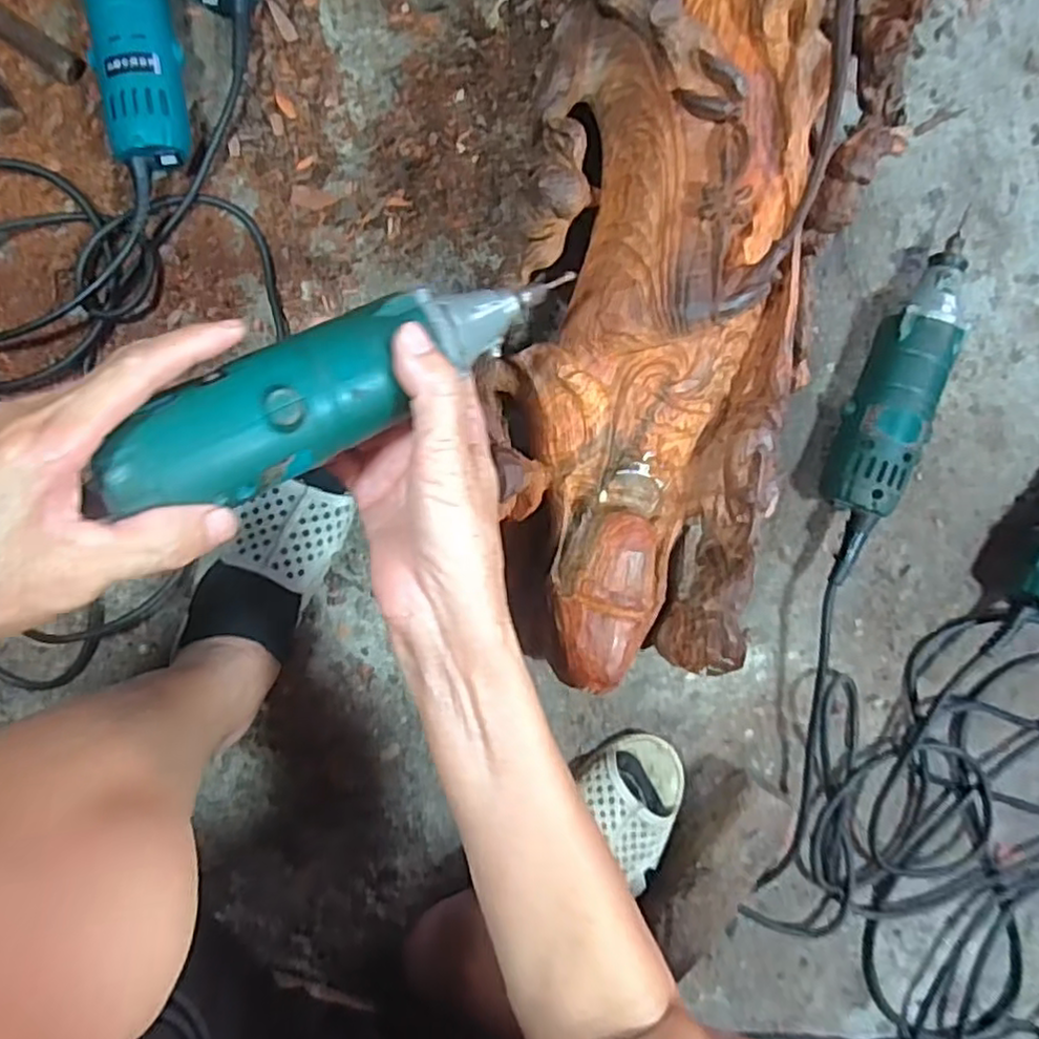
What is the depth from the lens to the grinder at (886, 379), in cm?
52.1
